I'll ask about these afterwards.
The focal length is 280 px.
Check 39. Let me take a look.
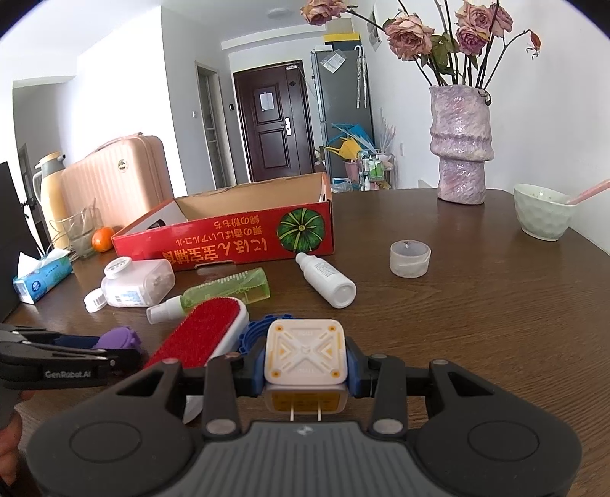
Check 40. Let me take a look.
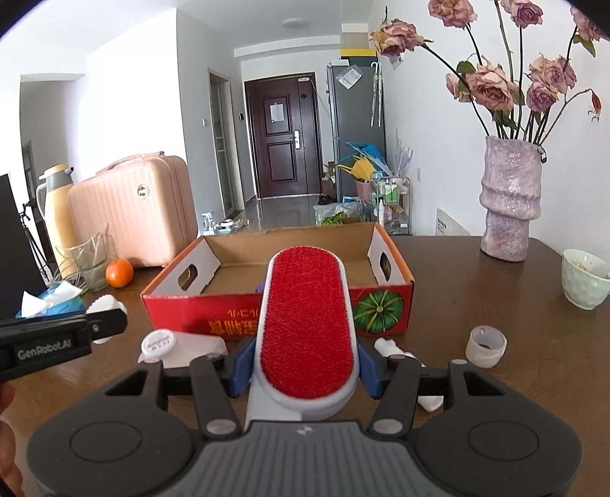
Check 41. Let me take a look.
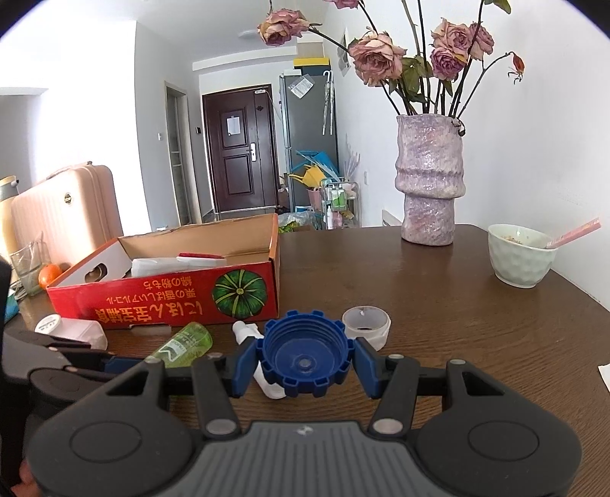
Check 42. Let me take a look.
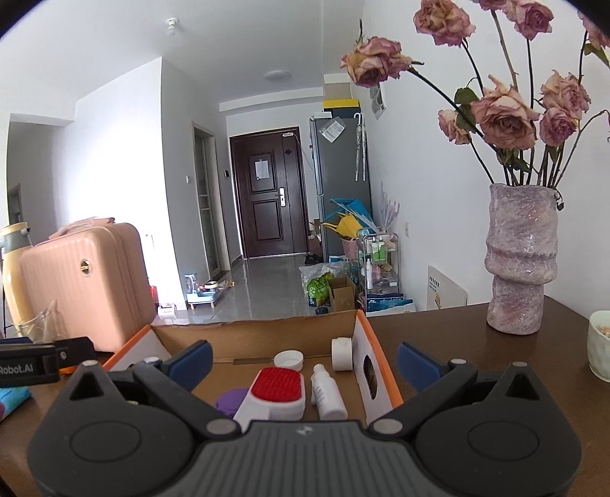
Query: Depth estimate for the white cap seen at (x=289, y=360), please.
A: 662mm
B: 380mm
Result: B
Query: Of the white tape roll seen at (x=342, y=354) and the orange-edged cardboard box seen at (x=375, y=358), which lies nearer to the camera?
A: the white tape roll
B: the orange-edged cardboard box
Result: B
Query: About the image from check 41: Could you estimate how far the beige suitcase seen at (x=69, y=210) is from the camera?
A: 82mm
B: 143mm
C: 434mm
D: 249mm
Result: C
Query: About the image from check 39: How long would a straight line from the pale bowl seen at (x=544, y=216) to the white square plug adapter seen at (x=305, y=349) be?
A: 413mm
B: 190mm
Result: A
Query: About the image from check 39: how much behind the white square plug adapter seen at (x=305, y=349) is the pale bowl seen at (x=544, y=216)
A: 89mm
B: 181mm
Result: B
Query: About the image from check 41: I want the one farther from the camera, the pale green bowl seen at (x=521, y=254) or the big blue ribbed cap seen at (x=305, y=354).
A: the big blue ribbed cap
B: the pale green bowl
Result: B
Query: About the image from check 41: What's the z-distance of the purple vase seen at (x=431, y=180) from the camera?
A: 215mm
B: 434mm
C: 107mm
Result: B
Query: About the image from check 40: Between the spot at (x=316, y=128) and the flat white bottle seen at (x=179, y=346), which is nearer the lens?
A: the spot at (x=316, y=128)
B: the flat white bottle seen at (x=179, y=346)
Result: B
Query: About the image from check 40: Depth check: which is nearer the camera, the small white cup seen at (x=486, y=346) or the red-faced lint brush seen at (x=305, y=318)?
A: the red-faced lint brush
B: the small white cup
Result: A
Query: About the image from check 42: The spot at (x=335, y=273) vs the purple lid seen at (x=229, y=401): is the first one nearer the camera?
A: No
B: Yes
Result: A
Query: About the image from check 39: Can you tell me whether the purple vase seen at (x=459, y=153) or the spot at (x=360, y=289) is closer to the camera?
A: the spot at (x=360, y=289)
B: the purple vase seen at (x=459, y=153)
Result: A
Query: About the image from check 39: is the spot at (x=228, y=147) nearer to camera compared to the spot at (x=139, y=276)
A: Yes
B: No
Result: B
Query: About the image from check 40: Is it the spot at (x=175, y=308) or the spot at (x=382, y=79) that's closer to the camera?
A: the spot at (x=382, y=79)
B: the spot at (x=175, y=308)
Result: B
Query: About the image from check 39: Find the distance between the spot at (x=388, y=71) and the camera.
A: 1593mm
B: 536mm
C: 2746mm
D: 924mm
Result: A
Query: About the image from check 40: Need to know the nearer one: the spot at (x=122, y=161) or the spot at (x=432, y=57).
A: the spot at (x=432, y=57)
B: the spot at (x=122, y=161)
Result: B
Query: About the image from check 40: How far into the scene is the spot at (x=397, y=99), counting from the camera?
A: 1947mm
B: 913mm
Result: A
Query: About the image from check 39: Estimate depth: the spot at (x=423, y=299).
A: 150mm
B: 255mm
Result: B
